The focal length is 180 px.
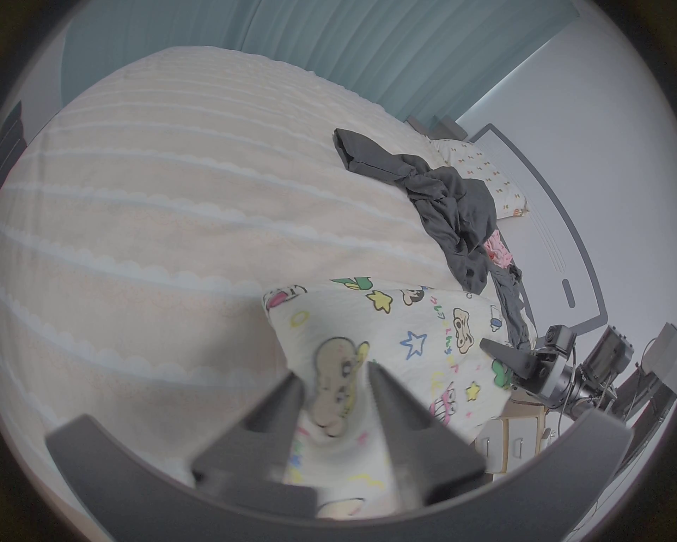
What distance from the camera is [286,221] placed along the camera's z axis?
0.203 metres

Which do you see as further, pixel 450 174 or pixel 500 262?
pixel 500 262

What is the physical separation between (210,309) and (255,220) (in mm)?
103

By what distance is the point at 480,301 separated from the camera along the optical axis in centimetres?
17.3

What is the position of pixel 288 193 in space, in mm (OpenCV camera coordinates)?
(-63, -100, 221)

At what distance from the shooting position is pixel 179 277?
0.407ft

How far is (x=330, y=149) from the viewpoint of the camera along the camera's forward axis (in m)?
0.319

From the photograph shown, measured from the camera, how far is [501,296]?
1.595 feet

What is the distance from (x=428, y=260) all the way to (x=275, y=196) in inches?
10.80

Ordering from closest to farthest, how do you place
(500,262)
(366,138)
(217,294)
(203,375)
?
(203,375), (217,294), (366,138), (500,262)

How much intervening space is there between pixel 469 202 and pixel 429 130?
1.463 metres

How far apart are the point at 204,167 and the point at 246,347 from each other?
21.3 centimetres

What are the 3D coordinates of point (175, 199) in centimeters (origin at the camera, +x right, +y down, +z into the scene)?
(-17.0, -7.6, 14.5)

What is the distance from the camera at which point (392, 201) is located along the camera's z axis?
0.339 m

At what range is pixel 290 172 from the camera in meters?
0.239

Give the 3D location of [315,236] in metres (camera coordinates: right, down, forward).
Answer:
(-0.026, -0.041, 0.214)

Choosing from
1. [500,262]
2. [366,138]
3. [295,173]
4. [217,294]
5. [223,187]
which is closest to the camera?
[217,294]

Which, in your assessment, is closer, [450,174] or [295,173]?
[295,173]

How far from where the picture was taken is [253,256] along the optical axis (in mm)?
166

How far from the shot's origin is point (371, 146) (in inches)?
12.44

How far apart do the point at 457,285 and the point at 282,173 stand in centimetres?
38.6

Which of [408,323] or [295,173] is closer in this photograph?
[408,323]

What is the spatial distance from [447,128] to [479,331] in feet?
5.715
